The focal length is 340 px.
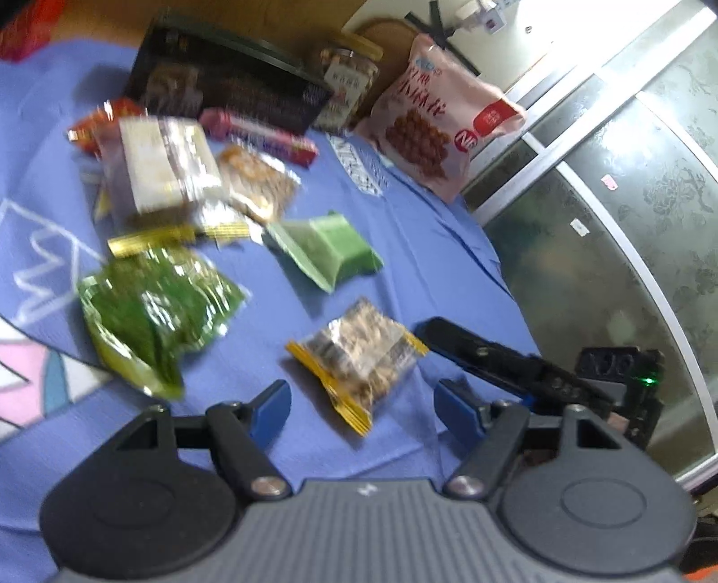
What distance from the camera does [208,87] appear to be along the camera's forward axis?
0.738 ft

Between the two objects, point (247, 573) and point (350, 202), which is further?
point (350, 202)

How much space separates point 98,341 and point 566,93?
0.90m

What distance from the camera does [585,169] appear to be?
20.98 inches

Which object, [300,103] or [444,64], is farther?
[444,64]

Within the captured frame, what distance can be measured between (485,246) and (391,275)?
0.37m

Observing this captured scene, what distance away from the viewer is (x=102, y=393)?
100mm

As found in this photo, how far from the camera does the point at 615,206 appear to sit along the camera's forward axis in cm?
49.8

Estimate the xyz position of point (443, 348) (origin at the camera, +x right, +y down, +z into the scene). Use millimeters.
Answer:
(54, 28, 234)

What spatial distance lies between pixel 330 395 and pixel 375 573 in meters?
0.14

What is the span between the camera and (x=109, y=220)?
0.456ft

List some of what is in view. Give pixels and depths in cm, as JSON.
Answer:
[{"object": "blue-clothed bench", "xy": [426, 250], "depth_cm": 39.2}, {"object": "yellow-edged nut packet", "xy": [356, 354], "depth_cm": 17.9}]

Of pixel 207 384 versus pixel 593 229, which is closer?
pixel 207 384

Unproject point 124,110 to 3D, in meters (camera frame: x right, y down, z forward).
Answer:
(-0.187, -0.152, 0.170)

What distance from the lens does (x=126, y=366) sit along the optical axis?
10.8cm

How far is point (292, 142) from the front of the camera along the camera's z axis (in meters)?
0.30

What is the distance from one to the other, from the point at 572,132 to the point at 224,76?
65.4 cm

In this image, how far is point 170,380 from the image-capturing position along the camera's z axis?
11.9 centimetres
